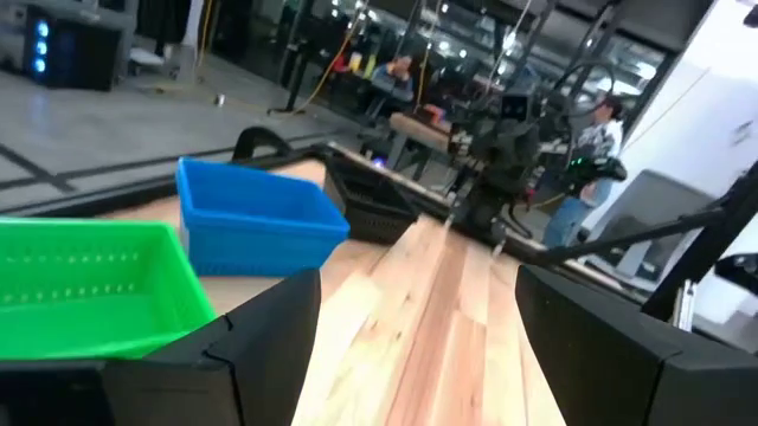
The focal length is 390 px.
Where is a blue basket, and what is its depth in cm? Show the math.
Position in the image: (264, 224)
Edge pixels: (183, 216), (344, 219)
Span in pixels = √((344 - 183)² + (219 - 216)²) = 161 px
Actual span ≈ 15.4 cm
Depth = focal length · actual span / span in pixels = 390 · 15.4 / 161 = 37.3 cm
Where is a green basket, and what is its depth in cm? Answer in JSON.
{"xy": [103, 297], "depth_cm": 28.8}
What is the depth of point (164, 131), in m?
2.897
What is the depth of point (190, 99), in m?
3.828
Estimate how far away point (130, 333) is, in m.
0.270
